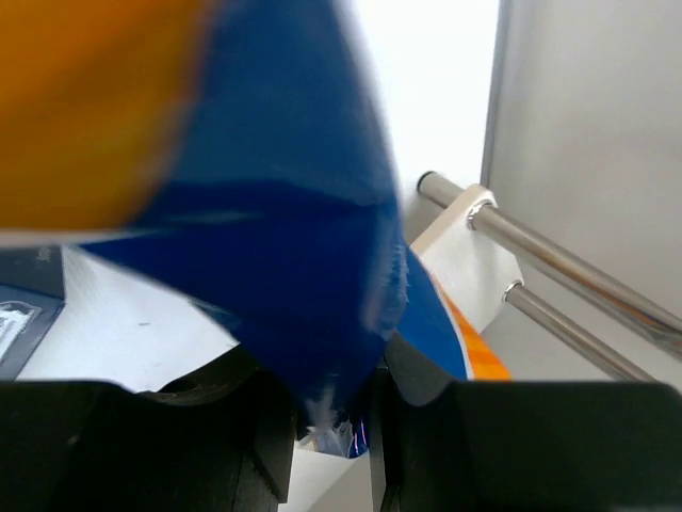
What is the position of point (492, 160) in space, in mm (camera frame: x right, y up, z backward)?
(158, 103, -464)

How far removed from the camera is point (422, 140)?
0.374m

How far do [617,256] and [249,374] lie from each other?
0.422 meters

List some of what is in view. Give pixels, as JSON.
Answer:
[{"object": "blue bag", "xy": [288, 245]}]

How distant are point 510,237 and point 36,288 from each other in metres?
0.310

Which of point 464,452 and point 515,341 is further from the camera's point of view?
point 515,341

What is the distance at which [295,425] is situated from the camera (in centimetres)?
11.7

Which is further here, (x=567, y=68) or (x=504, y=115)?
(x=504, y=115)

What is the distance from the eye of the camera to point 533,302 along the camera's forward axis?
1.498 feet

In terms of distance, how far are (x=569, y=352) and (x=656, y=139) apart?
0.258 m

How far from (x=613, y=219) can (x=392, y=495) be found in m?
0.400

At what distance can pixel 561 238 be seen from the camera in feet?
1.468

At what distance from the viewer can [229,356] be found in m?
0.091

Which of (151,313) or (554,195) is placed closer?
(151,313)

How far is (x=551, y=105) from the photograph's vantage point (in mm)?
384

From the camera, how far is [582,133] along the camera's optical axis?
0.372 metres

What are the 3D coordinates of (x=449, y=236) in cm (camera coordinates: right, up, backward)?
(8.4, 1.4, -35.9)

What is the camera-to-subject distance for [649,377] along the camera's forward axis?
14.63 inches
